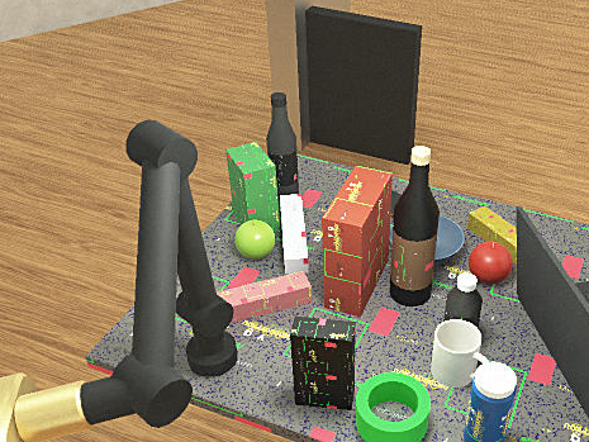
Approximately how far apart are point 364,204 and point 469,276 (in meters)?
0.207

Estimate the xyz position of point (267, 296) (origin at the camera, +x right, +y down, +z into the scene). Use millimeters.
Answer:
(-45, 131, 1253)

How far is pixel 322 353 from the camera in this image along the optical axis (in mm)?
1030

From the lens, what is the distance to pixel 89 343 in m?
2.375

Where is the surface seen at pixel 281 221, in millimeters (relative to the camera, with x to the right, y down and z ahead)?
(-23, 0, 1425)

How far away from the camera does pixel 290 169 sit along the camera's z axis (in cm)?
149.3

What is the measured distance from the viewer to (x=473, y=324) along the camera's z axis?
1.118m

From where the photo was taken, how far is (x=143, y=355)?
0.806 metres

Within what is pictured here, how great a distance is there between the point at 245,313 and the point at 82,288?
1478 millimetres

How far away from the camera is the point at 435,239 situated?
1.198 m

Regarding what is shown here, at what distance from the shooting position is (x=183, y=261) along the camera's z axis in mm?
1031

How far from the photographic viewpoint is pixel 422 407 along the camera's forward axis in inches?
40.80

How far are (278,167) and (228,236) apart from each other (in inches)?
6.77

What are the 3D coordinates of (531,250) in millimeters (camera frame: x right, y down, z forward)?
(379, 46, 1125)

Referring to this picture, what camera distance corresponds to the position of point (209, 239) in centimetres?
144.8
